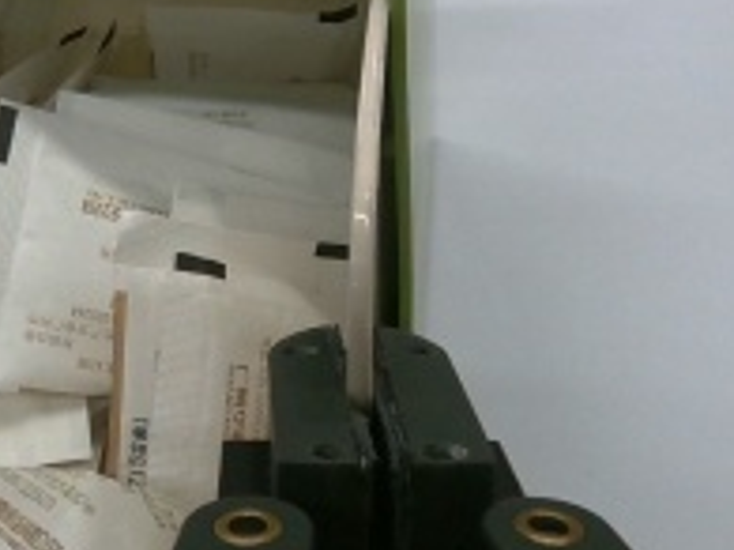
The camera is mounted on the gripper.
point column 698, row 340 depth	22.2 cm.
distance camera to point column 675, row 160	27.2 cm.
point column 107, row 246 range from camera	13.7 cm.
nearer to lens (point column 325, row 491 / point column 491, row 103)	Point column 325, row 491.
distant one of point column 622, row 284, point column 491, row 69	Point column 491, row 69.
